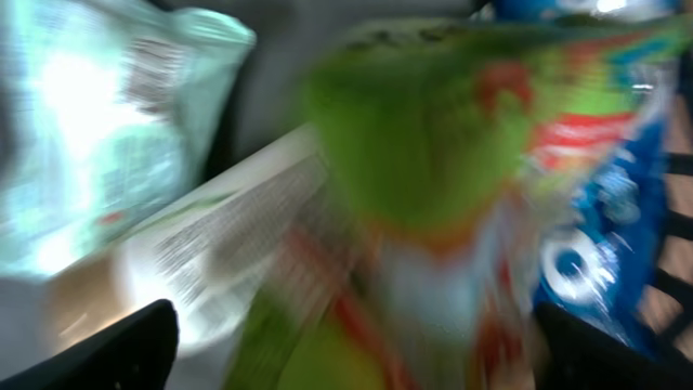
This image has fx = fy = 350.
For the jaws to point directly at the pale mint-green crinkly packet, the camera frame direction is up.
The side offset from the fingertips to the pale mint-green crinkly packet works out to 74 mm left.
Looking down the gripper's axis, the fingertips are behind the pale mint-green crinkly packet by 51 mm.
